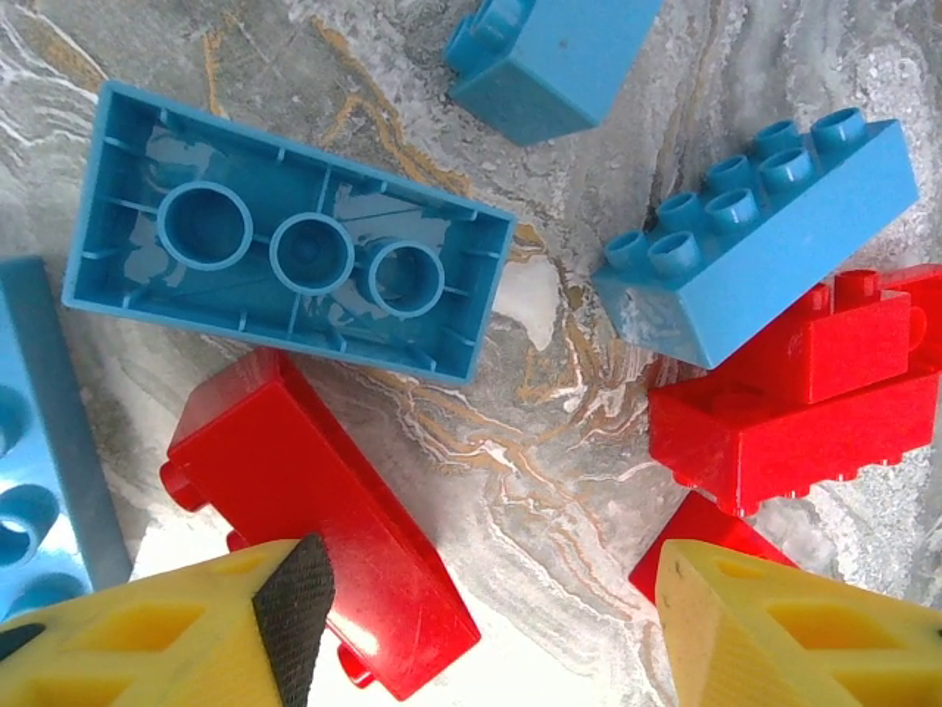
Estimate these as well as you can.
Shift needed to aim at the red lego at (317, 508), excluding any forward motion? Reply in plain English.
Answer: Correction is 2.7 cm left and 1.1 cm up.
